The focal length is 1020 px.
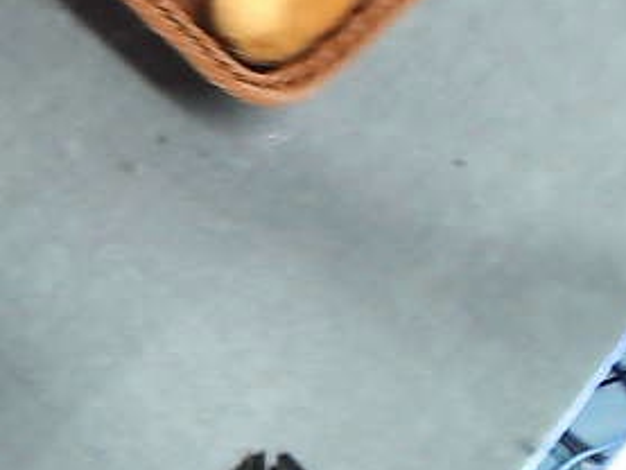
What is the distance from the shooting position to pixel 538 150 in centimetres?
58.4

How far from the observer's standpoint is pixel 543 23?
0.624 metres

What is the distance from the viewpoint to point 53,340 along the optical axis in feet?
1.606

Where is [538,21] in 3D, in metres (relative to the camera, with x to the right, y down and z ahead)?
(0.134, -0.127, 0.625)

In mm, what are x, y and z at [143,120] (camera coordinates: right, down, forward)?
(-91, -62, 552)

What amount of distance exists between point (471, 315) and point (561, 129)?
0.132m

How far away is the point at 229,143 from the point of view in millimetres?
554

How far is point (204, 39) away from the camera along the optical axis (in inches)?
19.91

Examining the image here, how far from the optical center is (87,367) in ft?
1.595

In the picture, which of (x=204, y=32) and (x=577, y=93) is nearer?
(x=204, y=32)

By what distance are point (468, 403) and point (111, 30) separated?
282 millimetres

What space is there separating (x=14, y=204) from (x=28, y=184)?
14mm

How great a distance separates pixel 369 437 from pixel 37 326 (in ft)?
0.557

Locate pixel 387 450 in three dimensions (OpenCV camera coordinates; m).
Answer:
(0.036, 0.104, 0.492)

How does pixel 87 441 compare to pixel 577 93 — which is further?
pixel 577 93

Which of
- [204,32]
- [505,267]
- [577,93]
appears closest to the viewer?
[204,32]

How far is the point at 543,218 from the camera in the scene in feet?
1.854

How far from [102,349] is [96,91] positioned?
5.86 inches

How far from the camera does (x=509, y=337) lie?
0.529m

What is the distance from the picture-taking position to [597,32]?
628 mm

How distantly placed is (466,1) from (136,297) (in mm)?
273

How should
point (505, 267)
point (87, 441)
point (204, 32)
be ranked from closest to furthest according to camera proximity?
point (87, 441), point (204, 32), point (505, 267)
